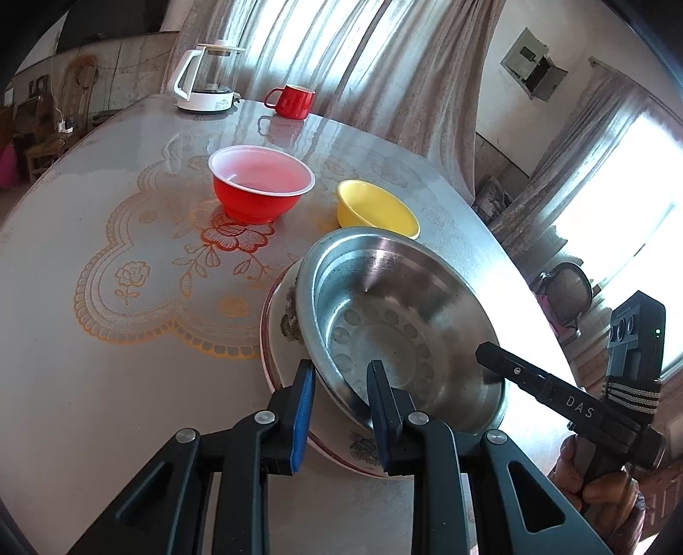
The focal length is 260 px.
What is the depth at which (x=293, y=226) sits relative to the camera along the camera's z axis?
27.9cm

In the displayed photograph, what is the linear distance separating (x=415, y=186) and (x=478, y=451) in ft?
1.941

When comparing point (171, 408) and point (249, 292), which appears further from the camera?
point (249, 292)

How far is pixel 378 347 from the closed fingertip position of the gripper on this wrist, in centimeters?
7.9

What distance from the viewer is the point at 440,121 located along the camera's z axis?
1.385m

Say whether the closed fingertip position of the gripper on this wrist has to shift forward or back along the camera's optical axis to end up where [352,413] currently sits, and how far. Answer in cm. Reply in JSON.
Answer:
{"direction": "back", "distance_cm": 2.4}

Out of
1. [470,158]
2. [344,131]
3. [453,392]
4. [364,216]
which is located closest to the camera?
[453,392]

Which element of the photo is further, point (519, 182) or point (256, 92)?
point (519, 182)

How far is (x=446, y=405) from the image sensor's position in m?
0.182

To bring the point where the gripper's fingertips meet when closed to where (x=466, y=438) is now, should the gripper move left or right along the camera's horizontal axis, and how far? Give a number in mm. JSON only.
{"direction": "right", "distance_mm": 42}

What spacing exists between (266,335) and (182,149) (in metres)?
0.341

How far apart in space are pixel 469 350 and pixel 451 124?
1906 millimetres

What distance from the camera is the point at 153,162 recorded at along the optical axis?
255 millimetres

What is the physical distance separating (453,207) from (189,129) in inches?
23.82

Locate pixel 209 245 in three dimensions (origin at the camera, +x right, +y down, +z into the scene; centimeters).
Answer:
(-11.8, -4.8, 21.8)

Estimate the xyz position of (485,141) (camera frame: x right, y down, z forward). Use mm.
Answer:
(1389, -1482, 1867)

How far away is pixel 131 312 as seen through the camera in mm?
150

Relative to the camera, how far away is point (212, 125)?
1.244 ft

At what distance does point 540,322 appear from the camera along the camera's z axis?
17.37 inches

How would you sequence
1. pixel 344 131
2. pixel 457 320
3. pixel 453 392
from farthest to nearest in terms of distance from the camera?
1. pixel 344 131
2. pixel 457 320
3. pixel 453 392

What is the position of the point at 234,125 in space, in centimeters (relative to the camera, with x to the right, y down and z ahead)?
(-20.4, -34.1, 40.8)

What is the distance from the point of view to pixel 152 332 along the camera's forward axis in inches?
5.93

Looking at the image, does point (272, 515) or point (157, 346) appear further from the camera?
point (157, 346)

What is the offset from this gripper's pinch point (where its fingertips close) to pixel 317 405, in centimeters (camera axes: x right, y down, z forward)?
(-1.1, 2.3, 0.3)

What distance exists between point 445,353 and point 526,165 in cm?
294.4

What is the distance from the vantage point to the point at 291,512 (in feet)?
0.393

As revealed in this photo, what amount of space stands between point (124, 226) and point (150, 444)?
0.200 metres
